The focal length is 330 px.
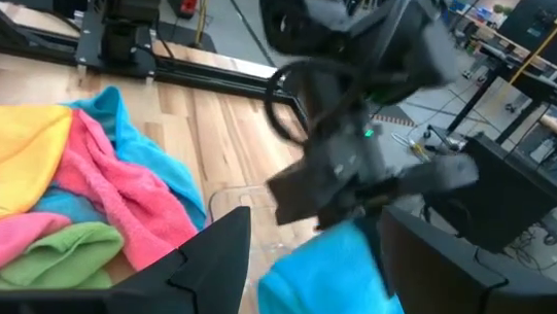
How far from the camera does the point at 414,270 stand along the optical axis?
82 mm

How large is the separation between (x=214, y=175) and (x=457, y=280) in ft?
1.52

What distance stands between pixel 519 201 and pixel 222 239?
92.85 inches

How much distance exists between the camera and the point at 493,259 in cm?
6.7

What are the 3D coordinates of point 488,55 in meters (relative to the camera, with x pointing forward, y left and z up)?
(2.686, -1.733, 0.841)

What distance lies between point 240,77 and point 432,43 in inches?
22.08

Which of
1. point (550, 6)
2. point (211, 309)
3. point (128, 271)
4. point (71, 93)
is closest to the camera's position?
point (211, 309)

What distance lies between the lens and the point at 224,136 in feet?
1.95

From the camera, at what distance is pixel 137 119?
0.54 metres

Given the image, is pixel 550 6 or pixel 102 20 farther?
pixel 550 6

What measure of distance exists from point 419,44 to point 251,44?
327.4 centimetres

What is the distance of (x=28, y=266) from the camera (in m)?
0.27

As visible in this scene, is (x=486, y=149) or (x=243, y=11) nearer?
(x=486, y=149)

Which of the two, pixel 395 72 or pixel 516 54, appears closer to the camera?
pixel 395 72

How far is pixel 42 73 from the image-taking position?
0.53 m

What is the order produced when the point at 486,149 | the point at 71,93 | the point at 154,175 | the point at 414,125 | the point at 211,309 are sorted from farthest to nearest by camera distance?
the point at 414,125 → the point at 486,149 → the point at 71,93 → the point at 154,175 → the point at 211,309

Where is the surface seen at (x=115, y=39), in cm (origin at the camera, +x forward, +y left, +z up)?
(57.3, 27.6, 19.9)

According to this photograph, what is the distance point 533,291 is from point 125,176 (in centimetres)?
38.9

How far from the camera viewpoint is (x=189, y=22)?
3.08 metres

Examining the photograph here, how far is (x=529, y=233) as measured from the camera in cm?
252.1

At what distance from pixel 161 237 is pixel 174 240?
0.048 ft

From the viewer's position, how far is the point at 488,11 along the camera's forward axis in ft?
14.63

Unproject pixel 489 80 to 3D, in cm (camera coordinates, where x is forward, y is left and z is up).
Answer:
(286.2, -185.6, 67.0)
